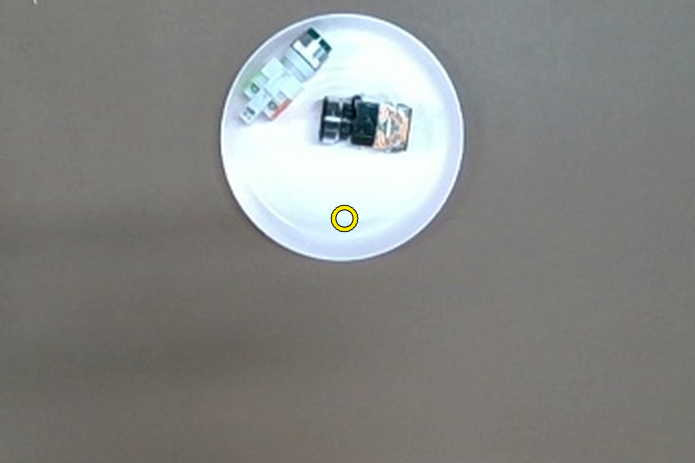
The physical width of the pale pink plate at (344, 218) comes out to seven inches.
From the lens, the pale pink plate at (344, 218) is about twenty-four inches away.
